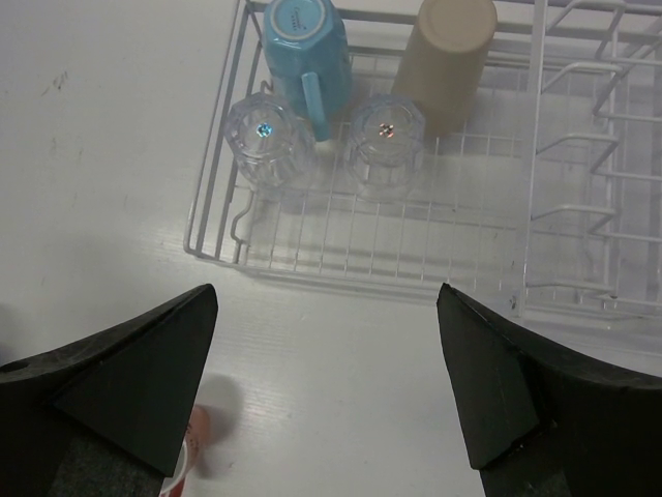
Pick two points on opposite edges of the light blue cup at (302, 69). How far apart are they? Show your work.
Physical size ≈ 7.7 cm
Edges: (271, 74), (350, 63)
Size in the image = sqrt((350 - 271)^2 + (74 - 63)^2) = 80 px
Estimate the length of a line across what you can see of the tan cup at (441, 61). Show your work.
Physical size ≈ 6.7 cm
Edges: (406, 51), (481, 74)
Size in the image = sqrt((481 - 406)^2 + (74 - 51)^2) = 78 px
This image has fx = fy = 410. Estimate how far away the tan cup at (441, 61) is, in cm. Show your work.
Depth = focal length * physical size / size in the image = 410 * 6.7 / 78 = 35.2 cm
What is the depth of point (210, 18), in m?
0.52
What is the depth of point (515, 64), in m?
0.48
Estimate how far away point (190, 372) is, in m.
0.13
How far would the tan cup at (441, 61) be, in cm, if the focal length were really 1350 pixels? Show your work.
Depth = focal length * physical size / size in the image = 1350 * 6.7 / 78 = 116.0 cm
